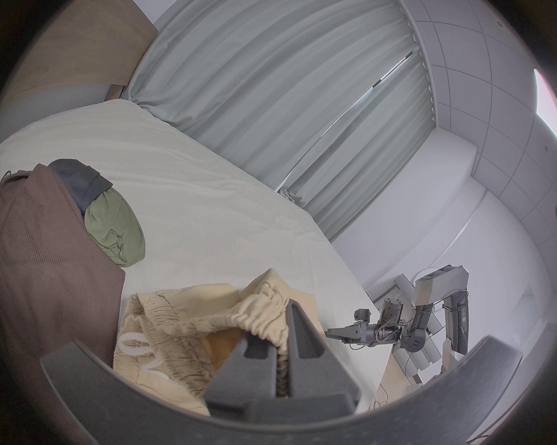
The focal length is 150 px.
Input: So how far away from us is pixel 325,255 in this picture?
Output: 0.944 meters
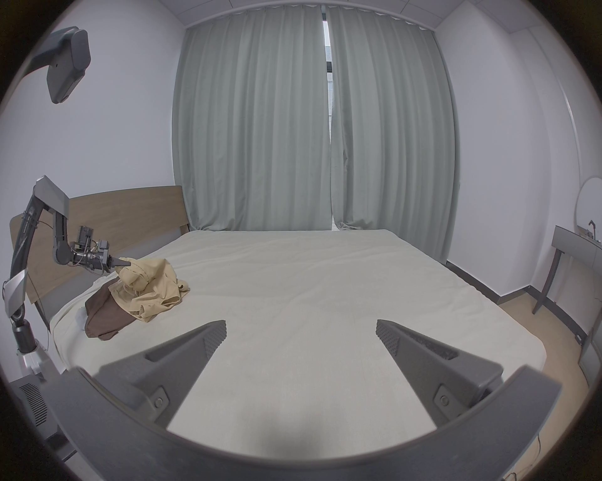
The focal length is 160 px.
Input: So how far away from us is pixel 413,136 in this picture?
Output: 1.108 meters
